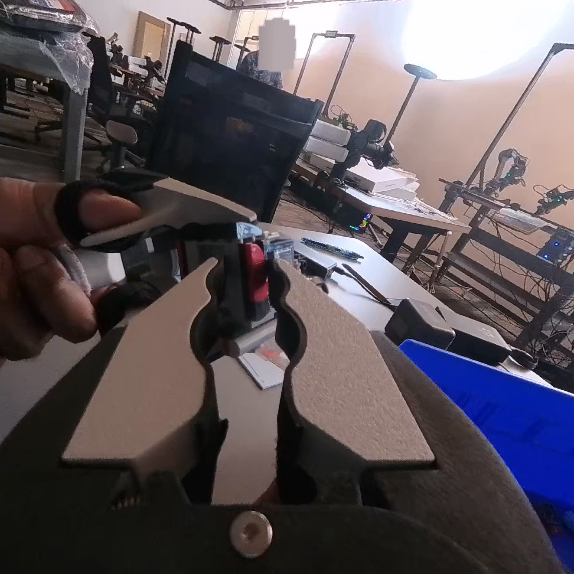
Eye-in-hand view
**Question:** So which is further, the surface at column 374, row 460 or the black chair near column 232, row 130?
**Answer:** the black chair near column 232, row 130

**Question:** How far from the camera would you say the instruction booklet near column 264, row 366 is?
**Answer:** roughly 13.7 inches

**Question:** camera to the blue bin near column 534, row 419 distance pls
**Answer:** roughly 12.2 inches

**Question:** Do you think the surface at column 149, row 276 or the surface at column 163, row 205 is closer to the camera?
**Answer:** the surface at column 163, row 205

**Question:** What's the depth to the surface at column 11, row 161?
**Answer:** roughly 75.4 inches

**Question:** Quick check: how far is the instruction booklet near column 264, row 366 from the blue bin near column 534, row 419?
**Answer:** roughly 9.2 inches

